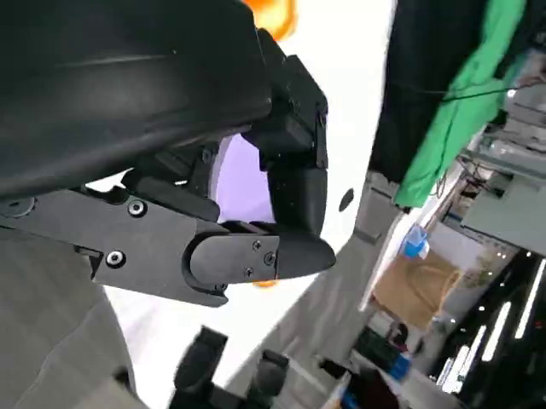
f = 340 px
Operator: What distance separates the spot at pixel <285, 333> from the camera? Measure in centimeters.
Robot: 285.0 cm
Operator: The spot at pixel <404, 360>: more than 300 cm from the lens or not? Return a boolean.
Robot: true
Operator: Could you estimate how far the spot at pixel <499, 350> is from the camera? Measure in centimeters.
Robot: 449.3 cm
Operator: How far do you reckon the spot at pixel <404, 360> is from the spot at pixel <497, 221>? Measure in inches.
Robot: 193.8 in
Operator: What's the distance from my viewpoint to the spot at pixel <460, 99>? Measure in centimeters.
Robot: 71.4 cm
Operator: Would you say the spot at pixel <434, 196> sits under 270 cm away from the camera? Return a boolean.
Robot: true
